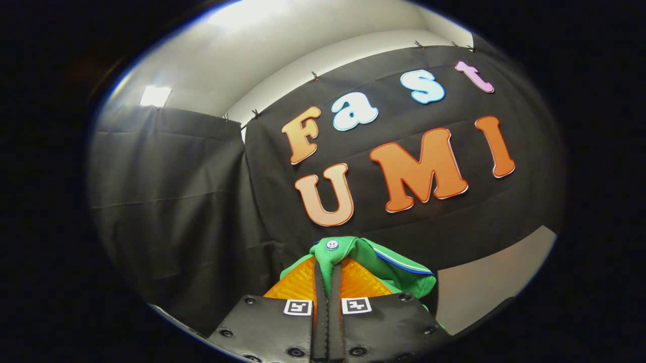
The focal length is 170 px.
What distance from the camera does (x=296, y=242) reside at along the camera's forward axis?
3.142 ft

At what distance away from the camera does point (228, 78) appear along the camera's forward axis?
145.1 centimetres

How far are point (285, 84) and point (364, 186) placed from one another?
5.523 ft

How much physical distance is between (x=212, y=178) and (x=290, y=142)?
569 millimetres

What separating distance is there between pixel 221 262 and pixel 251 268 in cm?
18.7

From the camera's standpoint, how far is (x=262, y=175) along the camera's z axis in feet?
3.46

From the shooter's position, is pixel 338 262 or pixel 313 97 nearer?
pixel 338 262

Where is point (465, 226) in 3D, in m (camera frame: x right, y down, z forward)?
(0.611, 0.195, 0.523)

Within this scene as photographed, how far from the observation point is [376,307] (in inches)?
2.25

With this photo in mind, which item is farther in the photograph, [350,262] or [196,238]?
[196,238]

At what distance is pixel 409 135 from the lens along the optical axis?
65.4 cm

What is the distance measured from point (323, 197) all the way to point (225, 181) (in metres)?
0.65

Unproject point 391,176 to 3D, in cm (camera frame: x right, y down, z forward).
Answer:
(28.6, -5.9, 69.7)

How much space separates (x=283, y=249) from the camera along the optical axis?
0.92m

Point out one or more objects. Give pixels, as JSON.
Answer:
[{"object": "white ceiling", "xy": [282, 45]}, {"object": "green garment", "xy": [376, 262]}, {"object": "lamp", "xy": [155, 96]}]

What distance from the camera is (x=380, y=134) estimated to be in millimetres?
726

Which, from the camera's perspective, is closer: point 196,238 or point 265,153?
point 196,238

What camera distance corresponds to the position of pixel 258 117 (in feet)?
4.07
